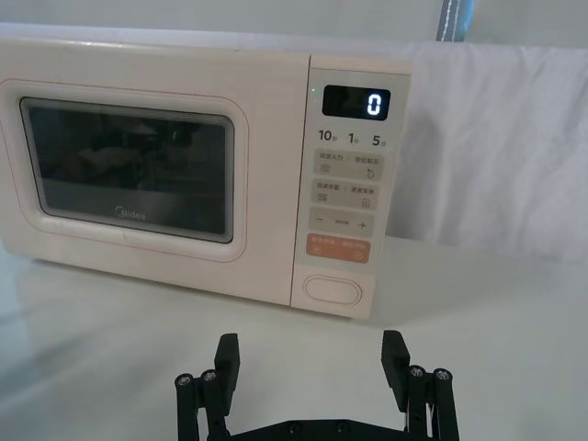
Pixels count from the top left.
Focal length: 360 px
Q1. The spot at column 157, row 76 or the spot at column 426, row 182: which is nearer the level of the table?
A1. the spot at column 426, row 182

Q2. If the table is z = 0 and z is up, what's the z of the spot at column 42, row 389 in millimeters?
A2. roughly 0 millimeters

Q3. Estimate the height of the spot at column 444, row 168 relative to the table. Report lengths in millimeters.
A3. roughly 101 millimeters

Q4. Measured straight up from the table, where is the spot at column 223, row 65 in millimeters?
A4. roughly 237 millimeters

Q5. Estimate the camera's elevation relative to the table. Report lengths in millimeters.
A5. roughly 241 millimeters

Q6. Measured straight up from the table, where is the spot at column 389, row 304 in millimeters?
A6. roughly 0 millimeters

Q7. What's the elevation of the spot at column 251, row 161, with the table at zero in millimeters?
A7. roughly 159 millimeters

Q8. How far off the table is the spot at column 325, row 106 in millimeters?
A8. roughly 213 millimeters

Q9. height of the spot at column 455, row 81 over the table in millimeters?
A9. roughly 240 millimeters

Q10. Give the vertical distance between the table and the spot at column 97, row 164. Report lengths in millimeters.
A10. roughly 136 millimeters

